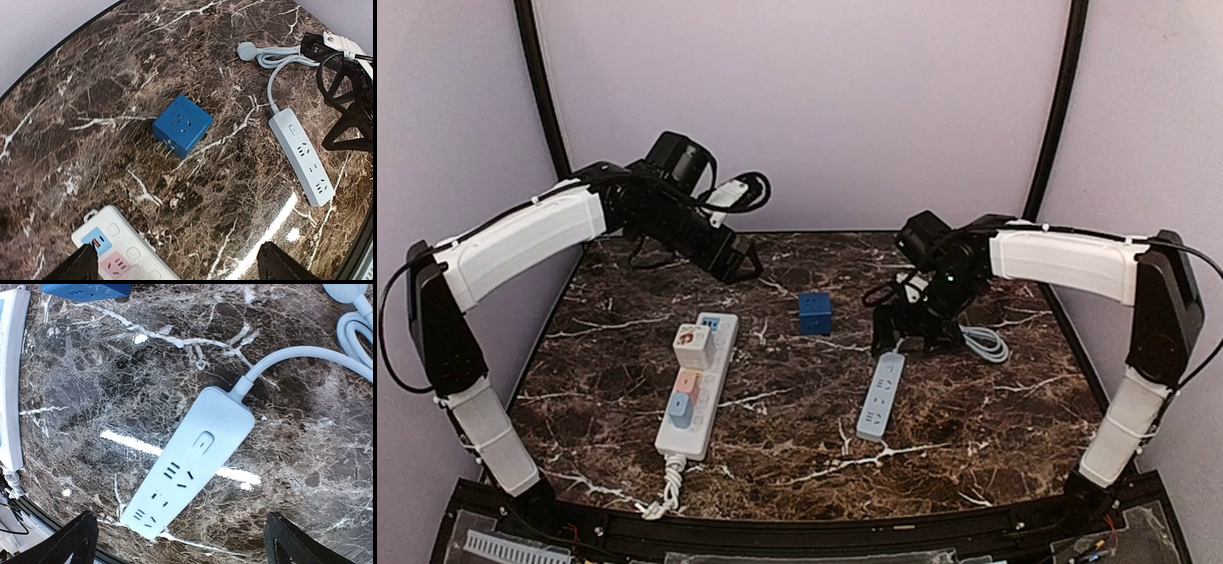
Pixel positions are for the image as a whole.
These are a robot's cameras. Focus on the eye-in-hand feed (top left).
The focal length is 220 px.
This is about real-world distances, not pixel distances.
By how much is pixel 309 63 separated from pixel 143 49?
1.143 ft

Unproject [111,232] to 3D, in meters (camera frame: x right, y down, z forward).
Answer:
(-0.098, 0.122, 0.261)

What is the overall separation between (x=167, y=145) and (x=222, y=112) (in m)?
0.111

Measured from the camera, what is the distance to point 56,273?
6.0 cm

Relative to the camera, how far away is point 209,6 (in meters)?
0.438

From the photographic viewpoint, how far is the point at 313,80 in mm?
408

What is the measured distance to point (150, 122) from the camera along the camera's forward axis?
343 mm

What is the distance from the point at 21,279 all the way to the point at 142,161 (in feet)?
0.996

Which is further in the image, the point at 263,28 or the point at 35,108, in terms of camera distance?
the point at 263,28

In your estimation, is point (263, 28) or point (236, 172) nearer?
point (236, 172)

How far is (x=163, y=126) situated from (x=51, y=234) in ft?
0.800

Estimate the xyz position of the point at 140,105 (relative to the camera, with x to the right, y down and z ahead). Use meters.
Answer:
(-0.074, -0.056, 0.349)

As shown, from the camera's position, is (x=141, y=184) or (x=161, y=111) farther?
(x=161, y=111)

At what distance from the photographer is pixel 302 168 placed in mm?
318

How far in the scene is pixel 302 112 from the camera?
38.0 centimetres

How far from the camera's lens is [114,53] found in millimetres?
375

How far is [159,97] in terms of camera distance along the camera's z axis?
0.357 m

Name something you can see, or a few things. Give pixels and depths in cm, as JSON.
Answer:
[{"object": "loose blue cube plug", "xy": [182, 125], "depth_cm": 28.3}]
